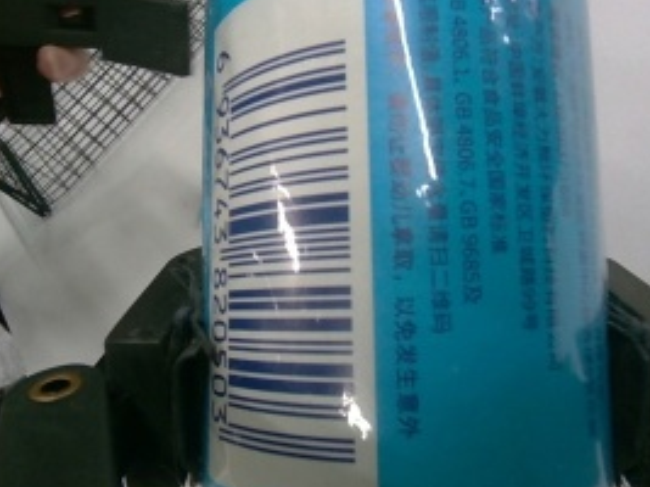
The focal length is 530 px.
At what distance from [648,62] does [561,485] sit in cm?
20.9

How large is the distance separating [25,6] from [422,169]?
0.163 meters

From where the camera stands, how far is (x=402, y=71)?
0.202 ft

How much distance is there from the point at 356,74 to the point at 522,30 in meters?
0.021

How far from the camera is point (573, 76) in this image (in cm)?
6.7

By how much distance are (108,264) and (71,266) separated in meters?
0.032

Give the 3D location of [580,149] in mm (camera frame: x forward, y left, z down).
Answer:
(67, -33, -12)

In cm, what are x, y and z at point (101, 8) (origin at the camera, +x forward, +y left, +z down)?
(17.0, 7.1, -7.4)

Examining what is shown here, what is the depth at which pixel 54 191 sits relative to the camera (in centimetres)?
37.3

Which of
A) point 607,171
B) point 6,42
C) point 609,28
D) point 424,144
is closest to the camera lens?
point 424,144

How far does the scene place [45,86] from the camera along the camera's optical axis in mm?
187

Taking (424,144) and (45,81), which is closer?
(424,144)

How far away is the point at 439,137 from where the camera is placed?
6.0cm

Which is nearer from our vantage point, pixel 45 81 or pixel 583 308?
pixel 583 308

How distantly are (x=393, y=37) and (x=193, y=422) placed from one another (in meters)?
0.057

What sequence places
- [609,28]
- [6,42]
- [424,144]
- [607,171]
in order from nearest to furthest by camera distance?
[424,144] → [6,42] → [607,171] → [609,28]

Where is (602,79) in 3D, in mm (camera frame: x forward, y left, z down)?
(216, -116, -68)

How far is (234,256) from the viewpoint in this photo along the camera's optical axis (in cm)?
6.9

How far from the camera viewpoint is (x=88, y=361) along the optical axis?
0.909 ft

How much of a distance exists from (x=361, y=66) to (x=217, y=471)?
2.15 inches

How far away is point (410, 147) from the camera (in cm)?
6.1

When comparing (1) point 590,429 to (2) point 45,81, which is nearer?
(1) point 590,429

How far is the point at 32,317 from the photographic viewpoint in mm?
317
